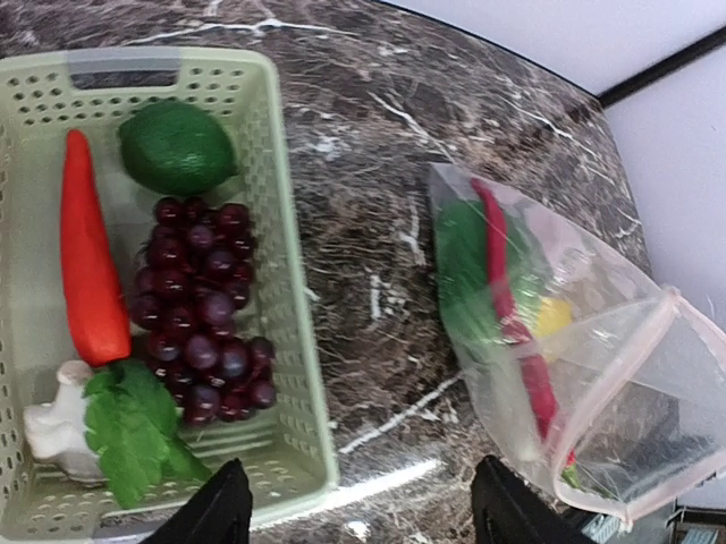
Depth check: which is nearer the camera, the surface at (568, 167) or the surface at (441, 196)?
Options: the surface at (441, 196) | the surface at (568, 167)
the surface at (441, 196)

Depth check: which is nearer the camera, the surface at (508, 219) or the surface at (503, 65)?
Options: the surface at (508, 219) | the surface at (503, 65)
the surface at (508, 219)

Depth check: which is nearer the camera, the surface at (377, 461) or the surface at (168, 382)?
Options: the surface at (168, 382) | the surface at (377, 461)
the surface at (168, 382)

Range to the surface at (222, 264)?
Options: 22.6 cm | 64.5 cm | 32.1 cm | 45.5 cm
22.6 cm

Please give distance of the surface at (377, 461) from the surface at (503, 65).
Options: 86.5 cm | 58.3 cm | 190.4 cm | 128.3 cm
58.3 cm

